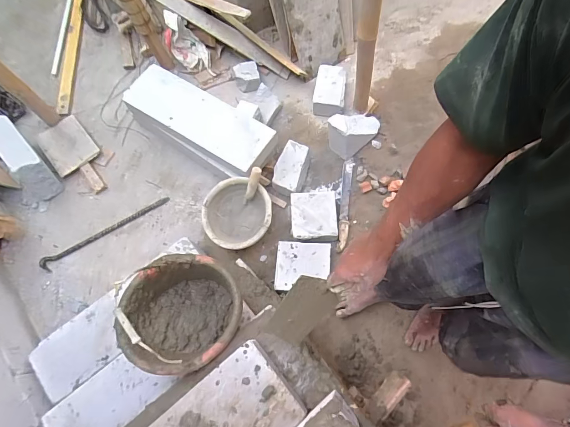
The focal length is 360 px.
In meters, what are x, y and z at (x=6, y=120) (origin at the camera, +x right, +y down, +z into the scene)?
(-1.173, -0.395, 1.631)

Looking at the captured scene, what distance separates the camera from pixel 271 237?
1.497 metres

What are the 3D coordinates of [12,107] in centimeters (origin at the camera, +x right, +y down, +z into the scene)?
(-137.2, -53.8, 195.1)

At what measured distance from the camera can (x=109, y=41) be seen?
6.778 ft

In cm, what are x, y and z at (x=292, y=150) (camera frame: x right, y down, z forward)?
(3.7, -26.3, 150.4)

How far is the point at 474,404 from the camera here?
3.946ft

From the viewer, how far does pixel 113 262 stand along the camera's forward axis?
5.093 feet

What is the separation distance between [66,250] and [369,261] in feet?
4.804

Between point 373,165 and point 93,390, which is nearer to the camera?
point 93,390

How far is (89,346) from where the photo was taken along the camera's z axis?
1256 millimetres

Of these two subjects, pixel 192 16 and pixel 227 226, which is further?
pixel 192 16

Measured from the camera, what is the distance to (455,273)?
1.981 ft

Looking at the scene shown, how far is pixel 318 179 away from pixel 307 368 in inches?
35.21

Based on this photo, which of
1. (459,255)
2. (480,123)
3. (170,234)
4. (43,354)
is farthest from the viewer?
(170,234)

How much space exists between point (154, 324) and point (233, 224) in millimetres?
530

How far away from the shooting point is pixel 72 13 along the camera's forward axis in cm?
217.7

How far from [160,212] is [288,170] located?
593mm

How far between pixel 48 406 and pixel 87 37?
6.035 feet

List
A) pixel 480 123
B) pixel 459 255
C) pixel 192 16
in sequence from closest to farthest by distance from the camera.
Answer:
pixel 480 123
pixel 459 255
pixel 192 16

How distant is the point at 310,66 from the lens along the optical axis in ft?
5.629

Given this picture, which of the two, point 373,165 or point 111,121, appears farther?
point 111,121

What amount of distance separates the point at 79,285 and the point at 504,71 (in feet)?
5.478

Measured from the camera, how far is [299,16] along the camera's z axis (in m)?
1.499
